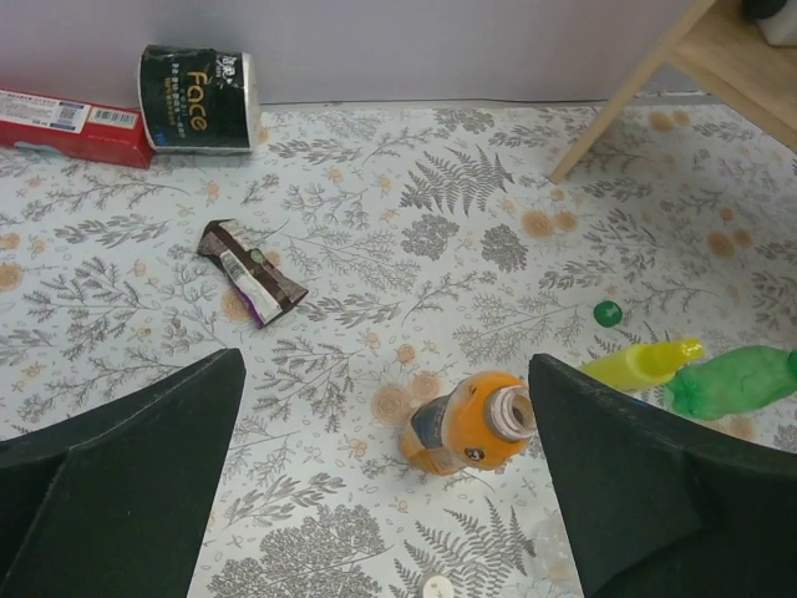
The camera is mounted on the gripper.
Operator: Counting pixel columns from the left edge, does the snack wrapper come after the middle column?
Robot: no
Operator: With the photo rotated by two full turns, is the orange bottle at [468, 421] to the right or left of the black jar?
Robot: right
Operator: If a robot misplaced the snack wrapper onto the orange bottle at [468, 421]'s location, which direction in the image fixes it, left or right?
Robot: left
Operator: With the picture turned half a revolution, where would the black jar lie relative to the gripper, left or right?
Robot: right
